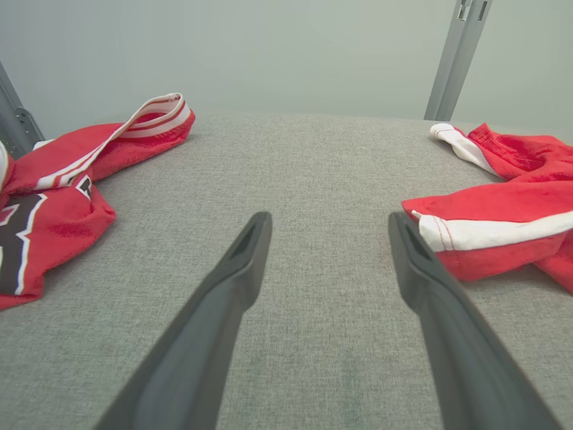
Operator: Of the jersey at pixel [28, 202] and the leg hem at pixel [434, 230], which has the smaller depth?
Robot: leg hem
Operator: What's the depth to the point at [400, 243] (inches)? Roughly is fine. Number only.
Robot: 3
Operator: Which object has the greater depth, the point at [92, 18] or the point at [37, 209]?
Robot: point at [92, 18]
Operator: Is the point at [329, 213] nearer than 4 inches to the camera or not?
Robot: no
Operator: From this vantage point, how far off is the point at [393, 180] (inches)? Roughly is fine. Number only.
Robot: 10
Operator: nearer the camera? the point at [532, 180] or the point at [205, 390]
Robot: point at [205, 390]
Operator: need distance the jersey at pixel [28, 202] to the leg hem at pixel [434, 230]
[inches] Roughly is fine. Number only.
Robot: 10
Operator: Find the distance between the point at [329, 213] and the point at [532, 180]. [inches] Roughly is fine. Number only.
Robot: 6
